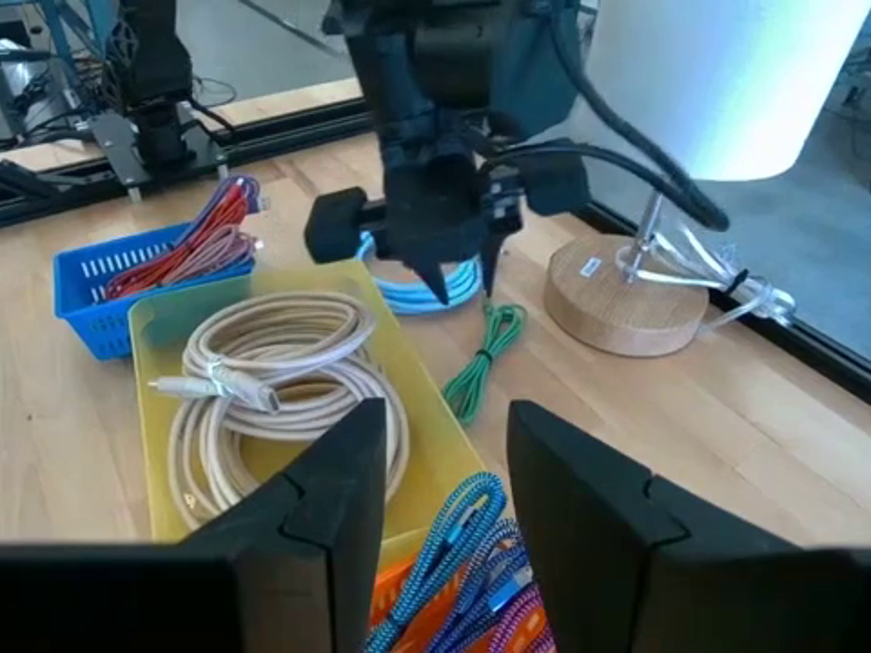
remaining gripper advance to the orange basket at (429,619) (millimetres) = 133
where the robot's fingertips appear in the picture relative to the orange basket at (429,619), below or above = above
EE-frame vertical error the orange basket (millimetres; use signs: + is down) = +189
